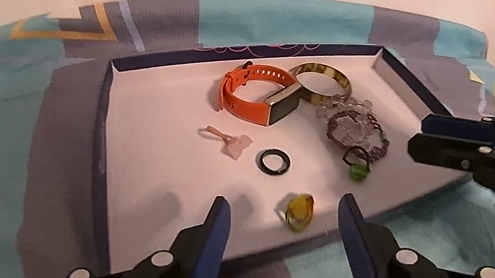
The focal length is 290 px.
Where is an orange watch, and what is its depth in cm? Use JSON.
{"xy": [266, 112], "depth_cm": 22.3}
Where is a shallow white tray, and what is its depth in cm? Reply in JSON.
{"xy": [166, 170], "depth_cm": 18.5}
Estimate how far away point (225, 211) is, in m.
0.112
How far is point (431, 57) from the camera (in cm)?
41.5
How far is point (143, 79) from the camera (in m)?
0.236
